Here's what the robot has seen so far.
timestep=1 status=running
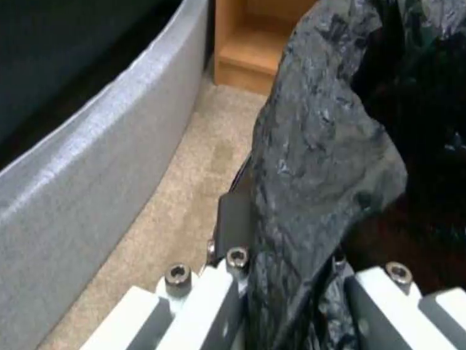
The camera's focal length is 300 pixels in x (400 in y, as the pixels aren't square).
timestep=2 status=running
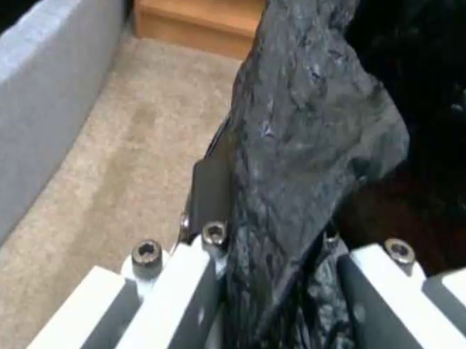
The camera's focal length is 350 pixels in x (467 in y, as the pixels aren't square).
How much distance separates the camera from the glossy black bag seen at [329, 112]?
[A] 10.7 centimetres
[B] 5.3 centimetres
A

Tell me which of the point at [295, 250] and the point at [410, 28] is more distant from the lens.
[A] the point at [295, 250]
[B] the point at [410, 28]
B

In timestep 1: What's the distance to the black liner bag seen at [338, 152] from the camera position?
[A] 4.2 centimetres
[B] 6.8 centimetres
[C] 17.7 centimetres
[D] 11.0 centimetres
D

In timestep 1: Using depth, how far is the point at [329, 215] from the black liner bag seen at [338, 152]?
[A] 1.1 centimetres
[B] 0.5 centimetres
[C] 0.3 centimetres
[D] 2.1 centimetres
D

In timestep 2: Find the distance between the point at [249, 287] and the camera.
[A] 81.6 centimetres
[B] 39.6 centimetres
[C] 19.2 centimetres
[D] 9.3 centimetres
D

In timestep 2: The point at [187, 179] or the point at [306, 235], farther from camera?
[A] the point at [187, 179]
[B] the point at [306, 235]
A

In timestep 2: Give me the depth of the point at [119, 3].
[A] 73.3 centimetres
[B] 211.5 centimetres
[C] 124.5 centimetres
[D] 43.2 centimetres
A

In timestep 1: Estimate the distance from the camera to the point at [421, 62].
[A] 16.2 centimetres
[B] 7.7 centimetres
A

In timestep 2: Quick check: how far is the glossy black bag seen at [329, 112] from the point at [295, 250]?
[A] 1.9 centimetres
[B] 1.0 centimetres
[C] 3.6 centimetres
C

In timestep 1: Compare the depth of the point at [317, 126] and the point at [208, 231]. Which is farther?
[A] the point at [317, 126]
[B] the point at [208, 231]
B

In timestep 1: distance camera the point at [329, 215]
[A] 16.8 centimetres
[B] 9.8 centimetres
B

